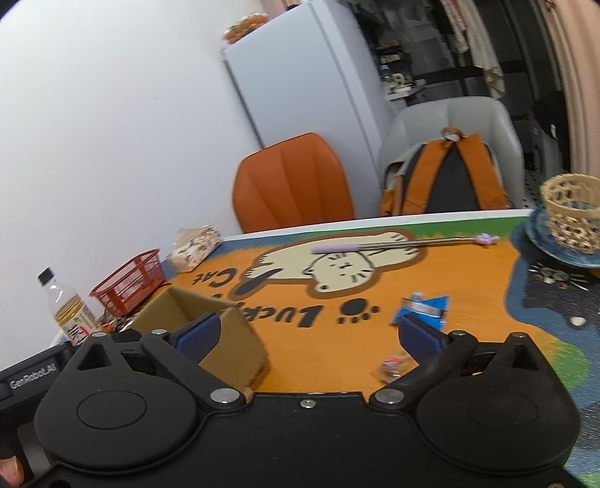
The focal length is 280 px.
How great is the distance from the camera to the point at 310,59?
3.035 ft

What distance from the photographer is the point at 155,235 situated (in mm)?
858

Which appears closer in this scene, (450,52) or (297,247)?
(297,247)

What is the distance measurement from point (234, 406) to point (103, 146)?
973 millimetres

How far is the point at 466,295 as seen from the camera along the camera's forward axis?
288mm

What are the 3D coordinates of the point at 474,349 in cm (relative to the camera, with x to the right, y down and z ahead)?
(5.4, 3.3, 7.5)

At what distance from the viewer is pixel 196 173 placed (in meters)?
1.00

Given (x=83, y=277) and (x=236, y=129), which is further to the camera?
(x=236, y=129)

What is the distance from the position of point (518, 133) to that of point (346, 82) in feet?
7.32

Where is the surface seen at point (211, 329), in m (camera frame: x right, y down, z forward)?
(-0.044, 0.037, 0.118)

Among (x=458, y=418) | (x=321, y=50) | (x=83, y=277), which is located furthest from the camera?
(x=321, y=50)

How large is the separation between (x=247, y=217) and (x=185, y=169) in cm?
32.7

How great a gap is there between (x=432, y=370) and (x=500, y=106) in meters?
0.82

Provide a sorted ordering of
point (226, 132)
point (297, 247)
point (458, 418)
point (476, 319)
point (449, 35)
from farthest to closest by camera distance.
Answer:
1. point (449, 35)
2. point (226, 132)
3. point (297, 247)
4. point (476, 319)
5. point (458, 418)

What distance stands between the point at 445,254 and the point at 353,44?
1033mm

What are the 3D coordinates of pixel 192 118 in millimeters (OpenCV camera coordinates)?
(-461, -514, 972)

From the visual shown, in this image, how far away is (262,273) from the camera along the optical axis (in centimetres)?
52.2

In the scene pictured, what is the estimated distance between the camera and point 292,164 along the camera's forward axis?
3.660ft

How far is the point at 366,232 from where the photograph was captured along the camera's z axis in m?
0.51

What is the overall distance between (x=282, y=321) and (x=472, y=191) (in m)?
0.54

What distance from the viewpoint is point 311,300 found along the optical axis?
15.59 inches

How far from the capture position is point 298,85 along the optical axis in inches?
39.80

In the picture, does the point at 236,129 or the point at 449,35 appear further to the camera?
the point at 449,35
